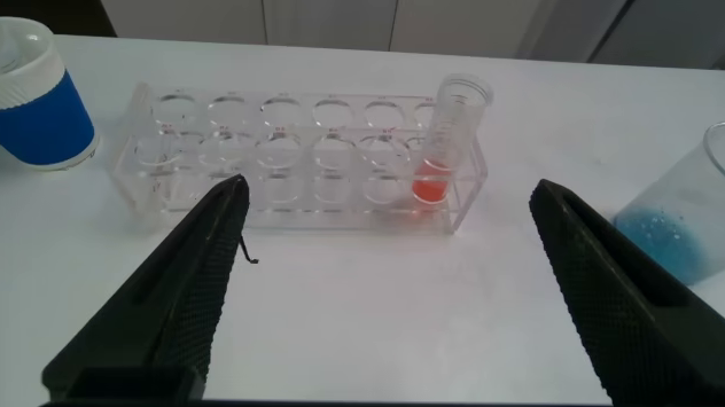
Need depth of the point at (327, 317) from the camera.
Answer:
246 millimeters.
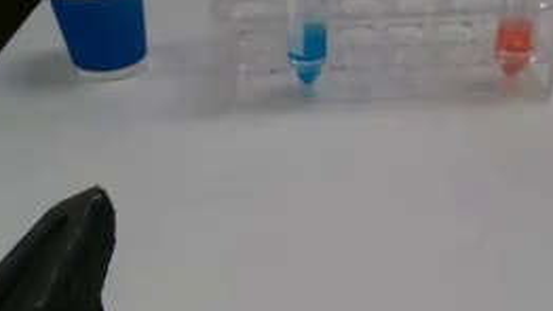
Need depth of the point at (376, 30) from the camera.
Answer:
475 millimeters.
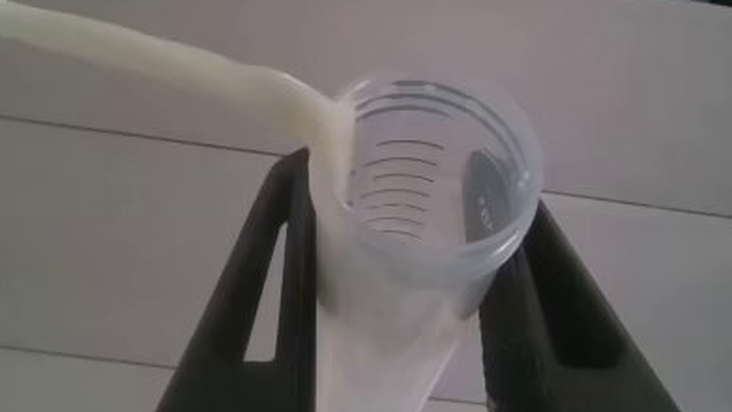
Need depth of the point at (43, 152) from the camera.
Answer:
1044 millimeters.
